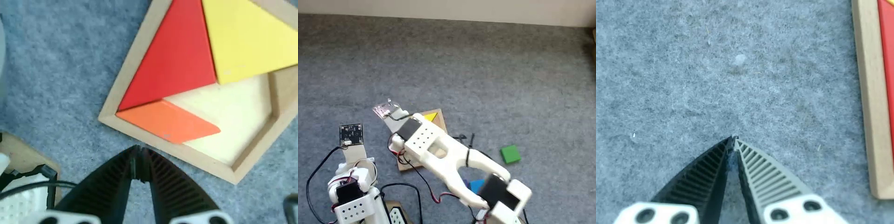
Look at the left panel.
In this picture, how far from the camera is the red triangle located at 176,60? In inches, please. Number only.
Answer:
5.1
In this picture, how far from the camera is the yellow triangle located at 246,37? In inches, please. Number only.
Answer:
4.9
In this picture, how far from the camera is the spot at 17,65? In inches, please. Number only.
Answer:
5.6
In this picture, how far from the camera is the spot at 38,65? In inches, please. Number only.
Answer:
5.6
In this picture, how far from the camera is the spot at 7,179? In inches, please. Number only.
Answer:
6.7
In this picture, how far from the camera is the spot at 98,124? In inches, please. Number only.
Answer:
6.2
